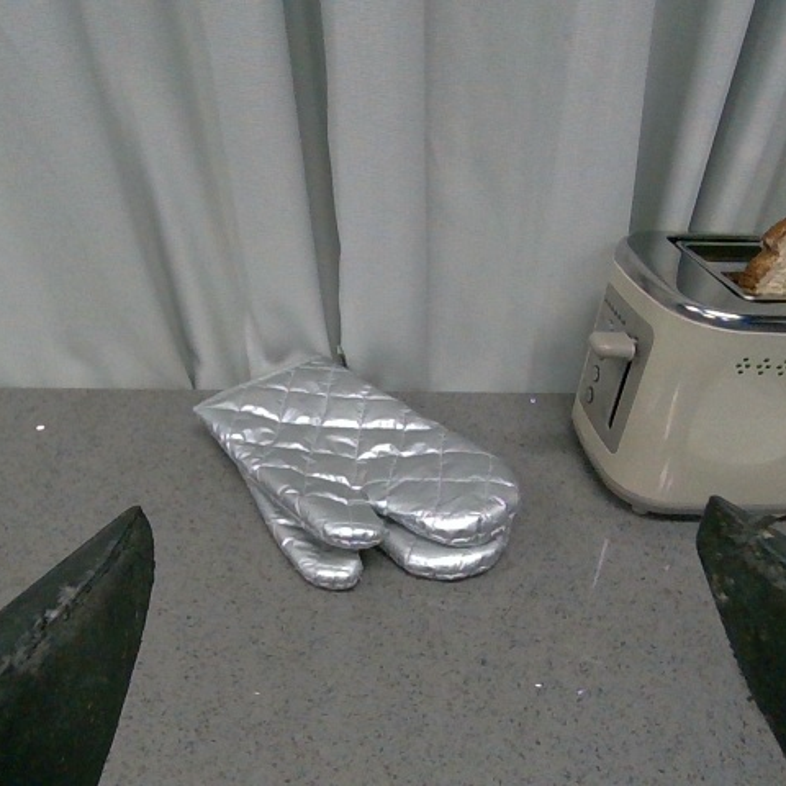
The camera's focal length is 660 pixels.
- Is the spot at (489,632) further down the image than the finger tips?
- Yes.
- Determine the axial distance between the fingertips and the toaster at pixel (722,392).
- 307 mm more.
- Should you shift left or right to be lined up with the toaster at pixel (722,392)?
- Confirmed: right.
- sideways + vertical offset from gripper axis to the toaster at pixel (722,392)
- Move 240 mm to the right and 148 mm down.
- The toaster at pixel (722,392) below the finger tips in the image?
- No.
